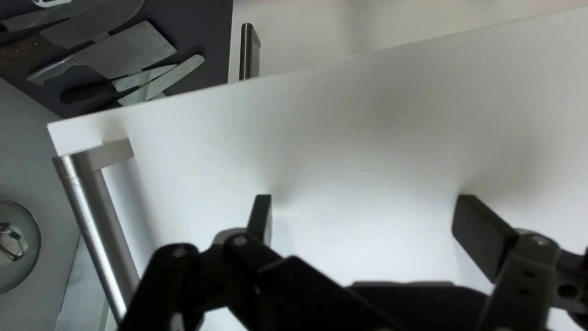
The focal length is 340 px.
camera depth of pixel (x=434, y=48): 148 millimetres
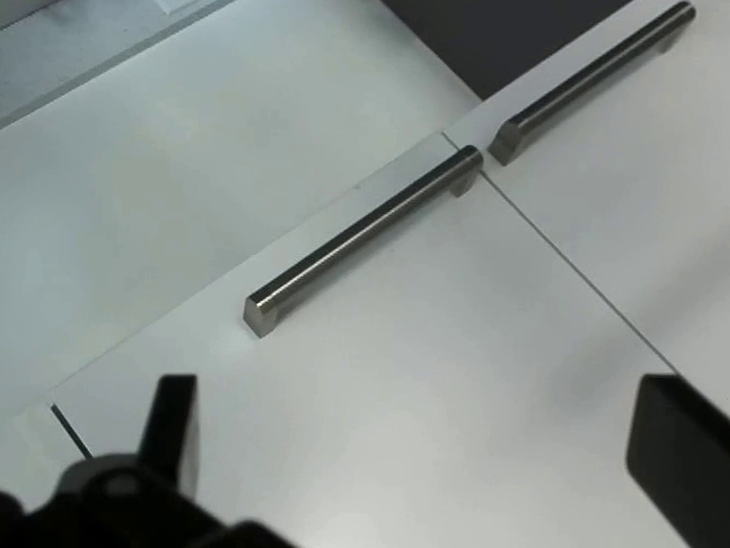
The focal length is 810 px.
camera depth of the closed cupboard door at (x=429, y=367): 540 millimetres
